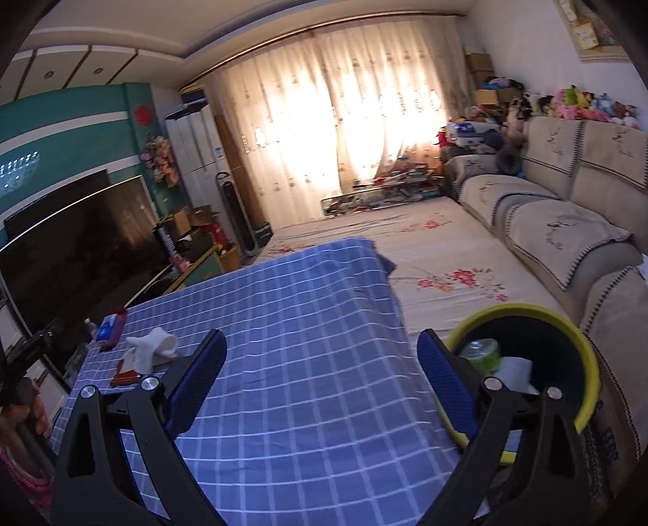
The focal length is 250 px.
the spot at <332, 51> compared to the spot at <278, 337>, nearer - the spot at <278, 337>
the spot at <266, 429> z-depth - 19 centimeters
depth to the spot at <357, 201> - 242 centimeters
the spot at <299, 60> observed depth - 200 centimeters
estimated depth of the spot at <398, 472> - 13 centimeters
estimated depth of the spot at <468, 124> - 164 centimeters
est. distance the spot at <357, 201> to the spot at <468, 124> - 134 centimeters
